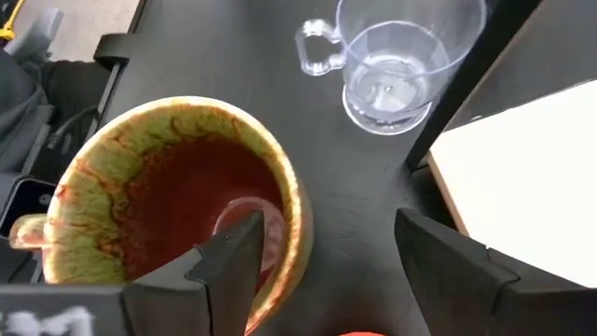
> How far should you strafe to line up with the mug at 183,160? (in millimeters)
71 mm left
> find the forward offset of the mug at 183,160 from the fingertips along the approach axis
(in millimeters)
51 mm
